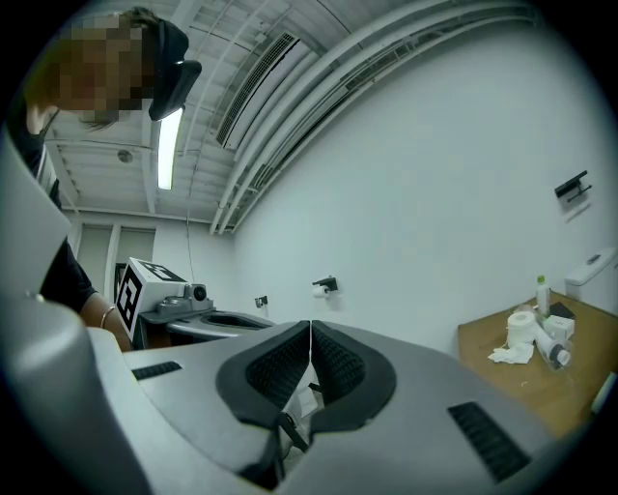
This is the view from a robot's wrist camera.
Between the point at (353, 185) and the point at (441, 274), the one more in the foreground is the point at (441, 274).
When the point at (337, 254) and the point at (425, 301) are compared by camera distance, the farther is the point at (337, 254).
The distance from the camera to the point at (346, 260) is 1032 mm.
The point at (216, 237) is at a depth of 2594 mm.
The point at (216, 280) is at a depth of 2323 mm.
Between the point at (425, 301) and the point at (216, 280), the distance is 2862 mm.
